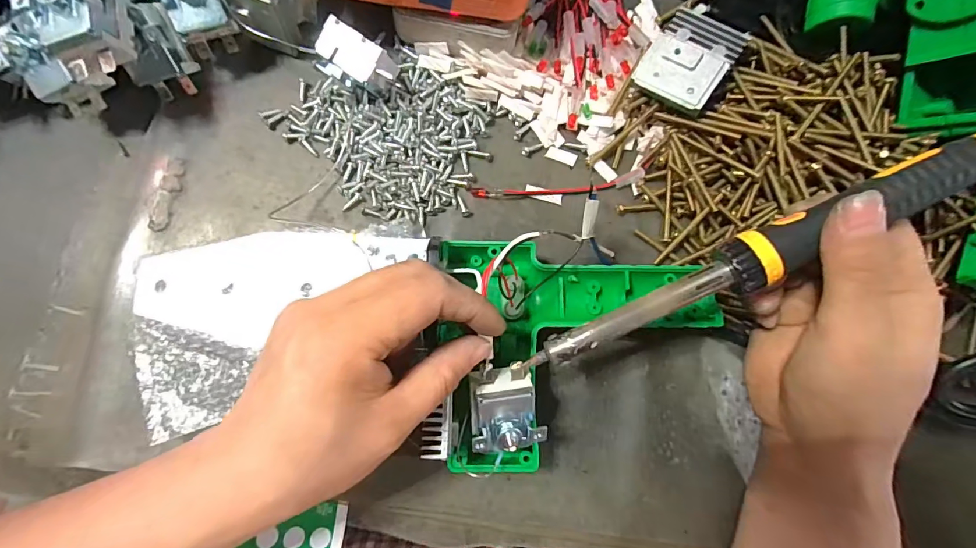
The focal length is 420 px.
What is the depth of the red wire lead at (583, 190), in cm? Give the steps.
Edges: (474, 197), (644, 176)
Real size ≈ 10.6 cm
Apparent size = √((644 − 474)² + (197 − 176)²) = 171 px
Distance from the camera = focal length × real size ÷ apparent size = 420 × 10.6 ÷ 171 = 26.0 cm
